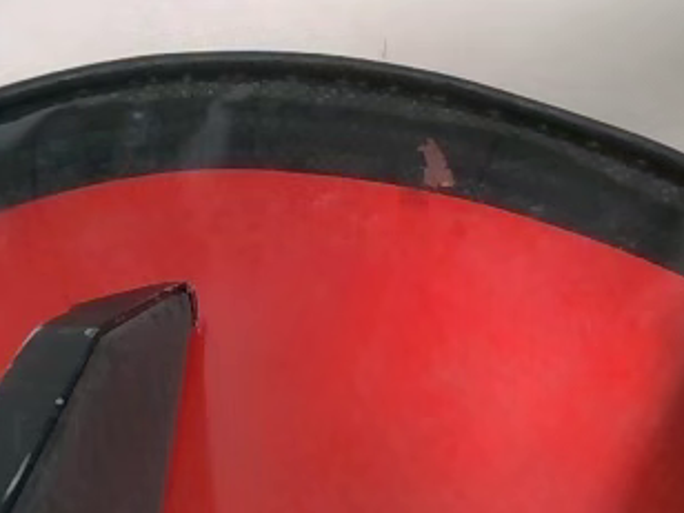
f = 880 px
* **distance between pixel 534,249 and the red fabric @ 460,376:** 2.0 cm.
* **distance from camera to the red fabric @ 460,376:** 10.5 cm.
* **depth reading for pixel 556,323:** 10.7 cm.
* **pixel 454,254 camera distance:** 11.3 cm.
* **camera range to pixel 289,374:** 10.6 cm.
